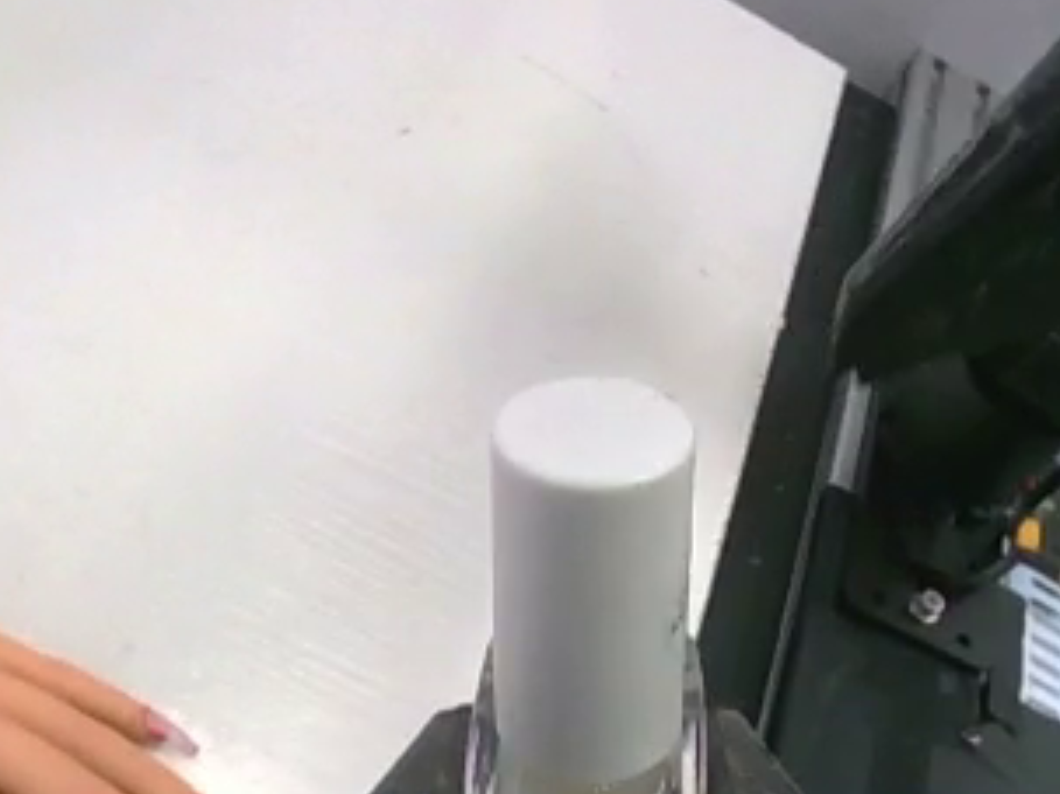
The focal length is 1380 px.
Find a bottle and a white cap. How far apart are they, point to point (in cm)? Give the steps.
Bottle: pixel (585, 750), depth ~ 11.1 cm
White cap: pixel (585, 452), depth ~ 9.7 cm
Gap in the image plane ~ 2.3 cm
Depth gap = 11.1 - 9.7 = 1.4 cm
Distance = sqrt(gap in the image plane**2 + depth gap**2) = sqrt(2.3**2 + 1.4**2) = 2.7 cm
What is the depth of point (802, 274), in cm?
63.4
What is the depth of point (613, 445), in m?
0.098
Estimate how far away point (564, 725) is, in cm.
10.9
